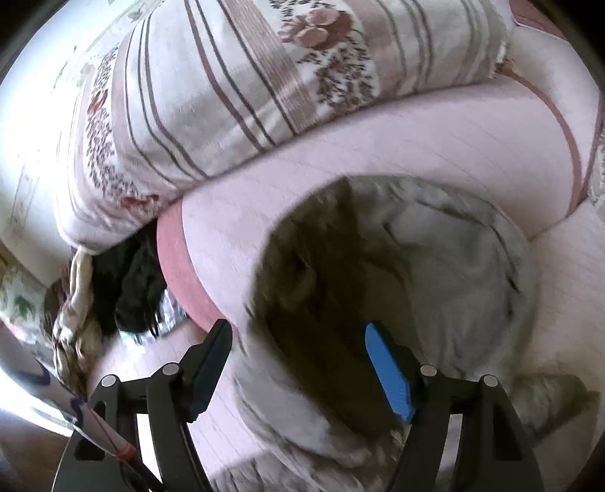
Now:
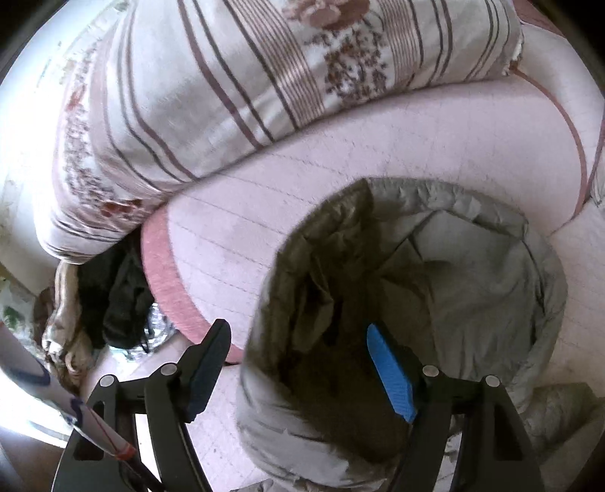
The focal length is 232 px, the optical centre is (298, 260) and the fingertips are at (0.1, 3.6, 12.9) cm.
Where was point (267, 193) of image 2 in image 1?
[268, 190]
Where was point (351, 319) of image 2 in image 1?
[334, 293]
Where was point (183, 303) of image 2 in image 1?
[193, 287]
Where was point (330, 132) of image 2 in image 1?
[324, 137]
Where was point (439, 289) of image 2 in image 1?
[416, 272]
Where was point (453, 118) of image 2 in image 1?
[437, 121]
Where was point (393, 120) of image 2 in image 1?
[380, 124]
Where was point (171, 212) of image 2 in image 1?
[185, 205]
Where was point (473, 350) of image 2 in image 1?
[453, 332]
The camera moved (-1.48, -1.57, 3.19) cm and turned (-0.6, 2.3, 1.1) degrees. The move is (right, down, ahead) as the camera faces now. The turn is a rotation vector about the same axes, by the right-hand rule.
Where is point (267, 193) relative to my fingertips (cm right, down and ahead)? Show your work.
Match in image 1: (268, 190)
Lens distortion: small
Corrected for the turn = (268, 190) rotated by (0.6, -2.3, -1.1) degrees = (257, 188)
Shift in x = 257 - 267 = -10 px
Pixels from centre = 257 - 298 = -41 px
Depth = (focal length × move right - pixels from centre × move ahead) / shift = (232 × (-1.48) - (-41) × 3.19) / (-10) = (-343.36 - (-130.79)) / (-10) = -212.57 / (-10) = 21.3 cm
Right of the camera ≈ -2.9 cm
Down from the camera ≈ -6.3 cm
Offset = (right, down, depth) - fingertips = (-2.9, -6.3, 21.3) - (0.1, 3.6, 12.9) = (-3.0, -9.9, 8.4) cm
Would the fingertips close on that exact spot? no
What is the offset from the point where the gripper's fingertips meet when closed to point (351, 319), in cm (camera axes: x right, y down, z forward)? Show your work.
Match in image 1: (334, 293)
Lens distortion: small
Corrected for the turn = (334, 293) rotated by (0.6, -2.3, -1.1) degrees = (325, 290)
Shift in y = 290 - 319 = -29 px
Pixels from centre = 290 - 260 = 30 px
Depth = (focal length × move down - pixels from centre × move ahead) / shift = (232 × (-1.57) - 30 × 3.19) / (-29) = (-364.24 - 95.7) / (-29) = -459.94 / (-29) = 15.9 cm
Right of the camera ≈ 3.8 cm
Down from the camera ≈ 4.3 cm
Offset = (right, down, depth) - fingertips = (3.8, 4.3, 15.9) - (0.1, 3.6, 12.9) = (3.7, 0.7, 3.0) cm
Would the fingertips close on that exact spot? no
